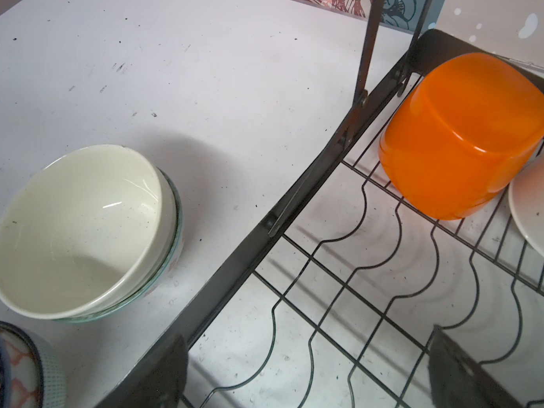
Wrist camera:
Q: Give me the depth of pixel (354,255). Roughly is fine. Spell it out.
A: Nine inches
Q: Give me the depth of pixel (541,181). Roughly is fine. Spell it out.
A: Seven inches
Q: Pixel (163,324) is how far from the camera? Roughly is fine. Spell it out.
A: Ten inches
